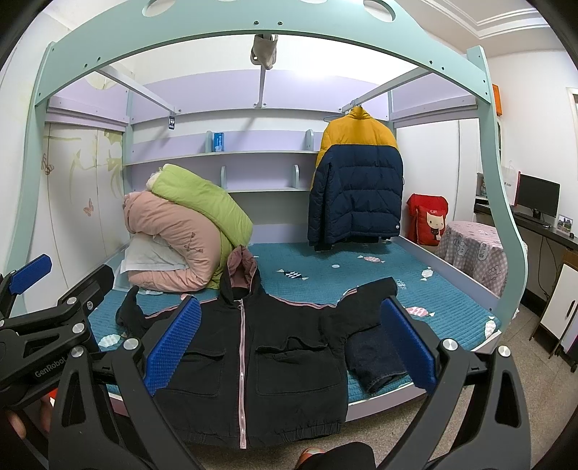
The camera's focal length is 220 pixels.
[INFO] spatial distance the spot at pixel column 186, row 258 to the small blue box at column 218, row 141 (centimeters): 79.5
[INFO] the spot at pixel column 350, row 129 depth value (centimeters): 113.0
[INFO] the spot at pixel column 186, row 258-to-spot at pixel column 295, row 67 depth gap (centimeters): 32.8
